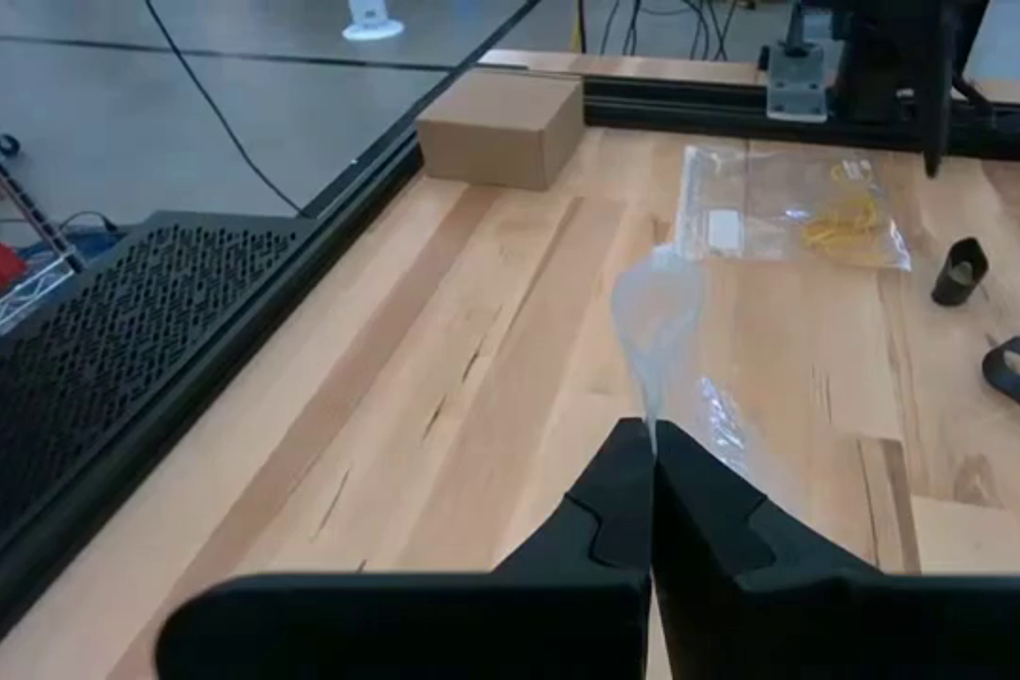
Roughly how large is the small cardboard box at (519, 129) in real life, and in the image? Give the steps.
Actual span ≈ 13.6 cm
Edge pixels: (418, 120), (581, 136)
Span in pixels = √((581 - 418)² + (136 - 120)²) = 164 px
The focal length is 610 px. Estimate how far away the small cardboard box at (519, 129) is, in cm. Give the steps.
Distance from the camera = focal length × actual span / span in pixels = 610 × 13.6 / 164 = 50.6 cm
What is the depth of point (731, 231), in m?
0.439
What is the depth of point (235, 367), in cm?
34.4
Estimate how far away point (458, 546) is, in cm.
26.8
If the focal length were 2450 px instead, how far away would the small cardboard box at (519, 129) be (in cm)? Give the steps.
Distance from the camera = focal length × actual span / span in pixels = 2450 × 13.6 / 164 = 203.2 cm
